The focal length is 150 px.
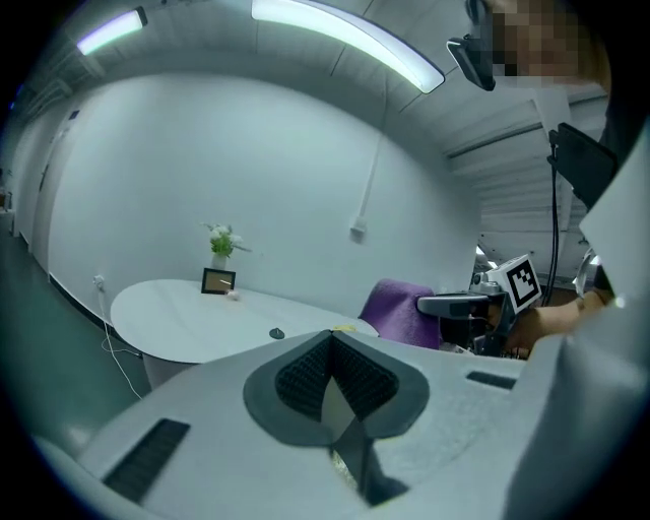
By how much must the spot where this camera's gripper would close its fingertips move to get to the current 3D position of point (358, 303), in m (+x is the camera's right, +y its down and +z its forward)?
(0.217, 0.289, 0.971)

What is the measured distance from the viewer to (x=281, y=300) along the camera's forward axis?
0.866 metres

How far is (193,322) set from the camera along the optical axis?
376 mm

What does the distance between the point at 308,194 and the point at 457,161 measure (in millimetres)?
1784

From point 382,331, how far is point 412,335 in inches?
2.10

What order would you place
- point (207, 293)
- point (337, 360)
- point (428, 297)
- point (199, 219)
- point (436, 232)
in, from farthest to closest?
1. point (436, 232)
2. point (199, 219)
3. point (207, 293)
4. point (428, 297)
5. point (337, 360)

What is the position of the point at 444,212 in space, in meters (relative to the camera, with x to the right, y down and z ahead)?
(1.202, -0.449, 1.322)

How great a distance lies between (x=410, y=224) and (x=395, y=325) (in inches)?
46.40

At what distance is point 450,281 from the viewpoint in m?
1.454

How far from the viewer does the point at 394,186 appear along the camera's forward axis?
43.15 inches

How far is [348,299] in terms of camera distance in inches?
41.52

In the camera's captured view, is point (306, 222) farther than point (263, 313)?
Yes

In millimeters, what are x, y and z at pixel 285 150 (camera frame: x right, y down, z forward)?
(-257, -658, 827)

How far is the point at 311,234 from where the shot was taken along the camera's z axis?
3.055ft

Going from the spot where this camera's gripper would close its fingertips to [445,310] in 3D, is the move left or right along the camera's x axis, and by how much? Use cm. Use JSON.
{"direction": "right", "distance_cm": 16.1}

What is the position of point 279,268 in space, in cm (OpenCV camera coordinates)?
(-28.3, 7.3, 89.1)

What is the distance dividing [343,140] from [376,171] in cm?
32.5

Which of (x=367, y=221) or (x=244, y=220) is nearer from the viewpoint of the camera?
(x=244, y=220)

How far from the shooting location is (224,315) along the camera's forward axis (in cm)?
49.8

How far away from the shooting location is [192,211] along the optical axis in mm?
697

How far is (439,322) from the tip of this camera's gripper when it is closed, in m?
0.203

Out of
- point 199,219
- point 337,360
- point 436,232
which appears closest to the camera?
point 337,360

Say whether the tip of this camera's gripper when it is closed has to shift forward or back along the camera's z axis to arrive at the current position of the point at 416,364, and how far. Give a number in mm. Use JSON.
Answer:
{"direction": "back", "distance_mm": 51}

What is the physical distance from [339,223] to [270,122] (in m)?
0.823

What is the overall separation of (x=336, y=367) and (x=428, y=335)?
0.624ft

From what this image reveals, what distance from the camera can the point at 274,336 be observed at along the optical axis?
486 mm

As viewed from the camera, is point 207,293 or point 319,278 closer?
point 207,293
